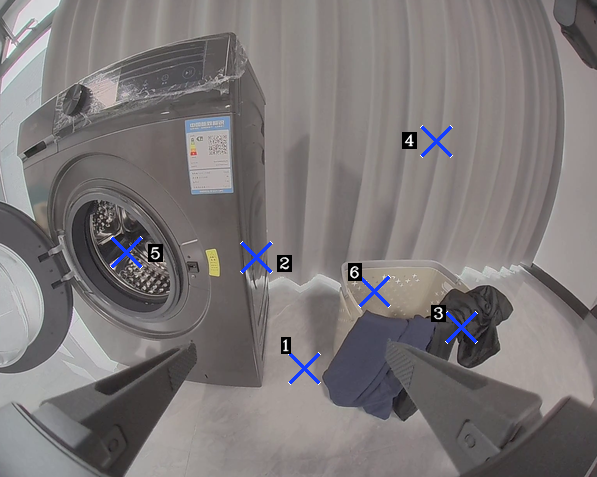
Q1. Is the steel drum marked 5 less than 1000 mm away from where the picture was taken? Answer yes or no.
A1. Yes

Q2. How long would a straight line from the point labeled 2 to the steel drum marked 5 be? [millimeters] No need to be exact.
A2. 543

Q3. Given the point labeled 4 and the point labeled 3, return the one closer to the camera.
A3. point labeled 3

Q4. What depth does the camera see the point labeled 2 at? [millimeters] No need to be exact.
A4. 460

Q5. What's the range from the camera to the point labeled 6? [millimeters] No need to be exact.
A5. 660

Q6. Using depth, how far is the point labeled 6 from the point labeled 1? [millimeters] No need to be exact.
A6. 359

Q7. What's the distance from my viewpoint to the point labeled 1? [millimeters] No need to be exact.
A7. 625

